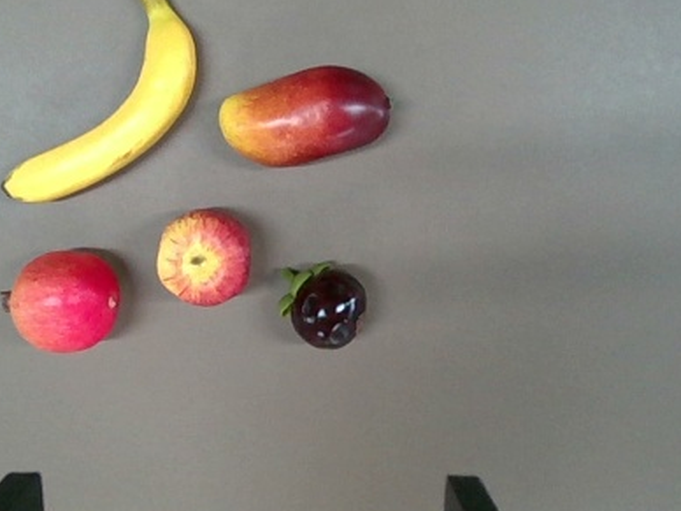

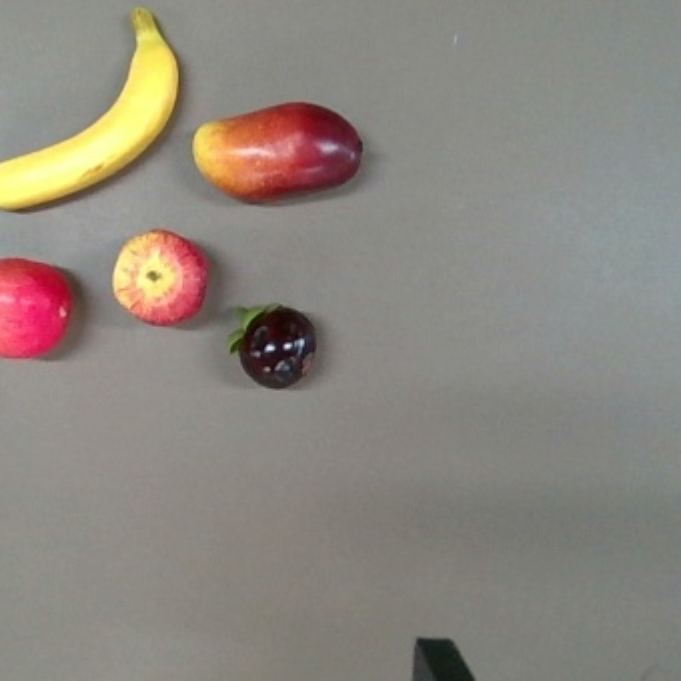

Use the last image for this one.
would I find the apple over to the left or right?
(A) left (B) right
(A)
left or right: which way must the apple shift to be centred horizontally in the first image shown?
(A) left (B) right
(B)
